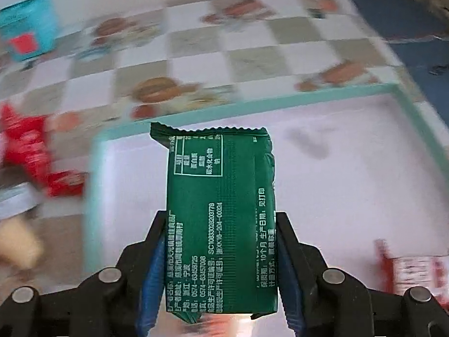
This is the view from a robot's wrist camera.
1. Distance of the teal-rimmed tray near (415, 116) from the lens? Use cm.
Depth: 24.6 cm.
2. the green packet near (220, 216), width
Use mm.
Close to 40 mm.
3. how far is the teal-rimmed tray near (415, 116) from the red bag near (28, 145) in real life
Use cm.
Straight line: 36.0 cm.
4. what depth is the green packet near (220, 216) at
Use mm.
Estimated at 106 mm.
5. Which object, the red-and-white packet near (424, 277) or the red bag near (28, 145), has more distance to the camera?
The red bag lies farther out.
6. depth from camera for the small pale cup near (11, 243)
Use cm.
The depth is 18.4 cm.
